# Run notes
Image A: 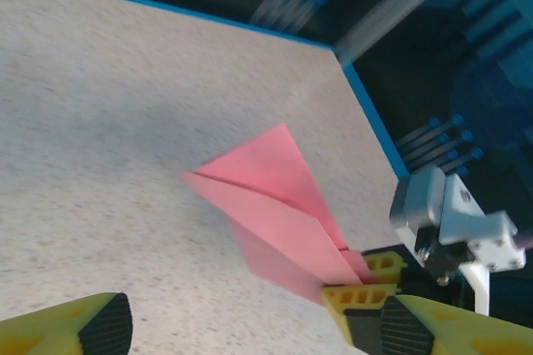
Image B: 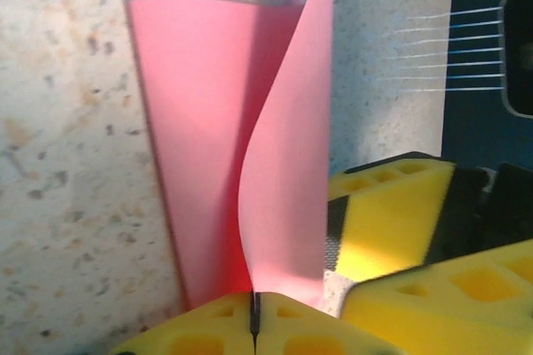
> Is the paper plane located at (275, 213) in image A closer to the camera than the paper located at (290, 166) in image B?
no
